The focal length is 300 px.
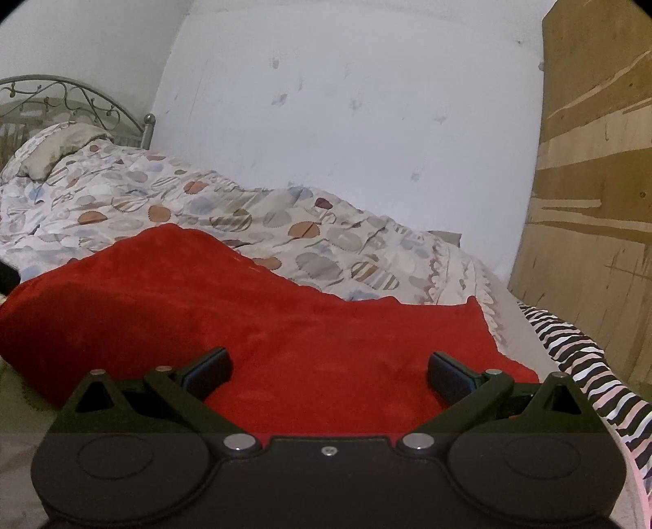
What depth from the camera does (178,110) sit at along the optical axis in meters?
1.565

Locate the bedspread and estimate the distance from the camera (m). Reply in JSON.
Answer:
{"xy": [318, 240], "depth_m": 0.546}

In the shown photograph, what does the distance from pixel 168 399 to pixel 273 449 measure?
0.119ft

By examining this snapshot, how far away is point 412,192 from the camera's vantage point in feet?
4.629

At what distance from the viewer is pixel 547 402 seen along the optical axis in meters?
0.063

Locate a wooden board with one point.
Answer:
[591, 204]

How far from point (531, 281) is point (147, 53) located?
100.52 inches

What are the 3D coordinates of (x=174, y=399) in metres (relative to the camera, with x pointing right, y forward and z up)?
(-0.042, 0.070, -0.032)

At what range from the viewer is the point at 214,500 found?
0.037 metres

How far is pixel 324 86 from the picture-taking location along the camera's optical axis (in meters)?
1.377

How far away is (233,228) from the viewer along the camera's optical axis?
1.826ft

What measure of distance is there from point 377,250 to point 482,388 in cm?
51.8

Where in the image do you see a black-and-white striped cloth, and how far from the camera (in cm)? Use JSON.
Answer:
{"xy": [579, 350], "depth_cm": 40.2}

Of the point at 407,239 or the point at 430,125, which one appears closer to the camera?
the point at 407,239

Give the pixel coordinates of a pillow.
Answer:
(53, 151)

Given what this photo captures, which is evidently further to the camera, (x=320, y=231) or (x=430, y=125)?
(x=430, y=125)

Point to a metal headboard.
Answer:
[73,98]

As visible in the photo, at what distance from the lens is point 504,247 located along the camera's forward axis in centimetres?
135.4

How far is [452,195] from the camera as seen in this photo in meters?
1.369

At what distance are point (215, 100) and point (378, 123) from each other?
987 mm

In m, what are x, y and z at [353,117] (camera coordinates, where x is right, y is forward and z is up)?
(0.117, 1.390, 0.831)

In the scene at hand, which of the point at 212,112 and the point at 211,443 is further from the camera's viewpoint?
the point at 212,112
